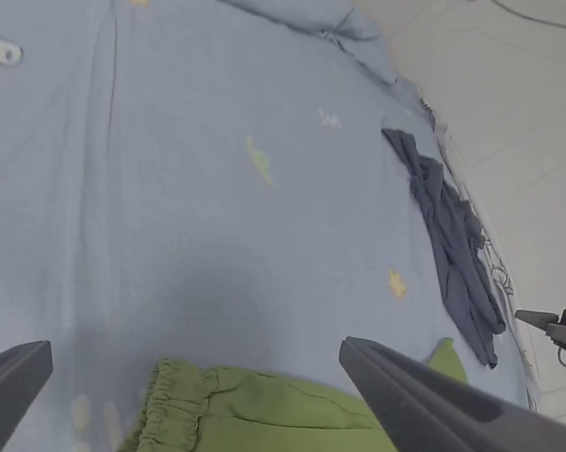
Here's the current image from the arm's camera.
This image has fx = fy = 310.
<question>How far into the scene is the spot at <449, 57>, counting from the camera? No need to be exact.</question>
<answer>0.98m.</answer>
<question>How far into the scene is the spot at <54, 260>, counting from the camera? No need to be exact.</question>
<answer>0.13m.</answer>
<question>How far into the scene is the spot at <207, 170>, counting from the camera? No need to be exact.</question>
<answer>0.24m.</answer>
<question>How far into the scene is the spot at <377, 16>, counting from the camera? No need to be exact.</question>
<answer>1.24m.</answer>
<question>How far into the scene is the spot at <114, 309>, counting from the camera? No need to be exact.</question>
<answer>0.15m.</answer>
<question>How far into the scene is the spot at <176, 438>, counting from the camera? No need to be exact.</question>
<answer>0.12m.</answer>
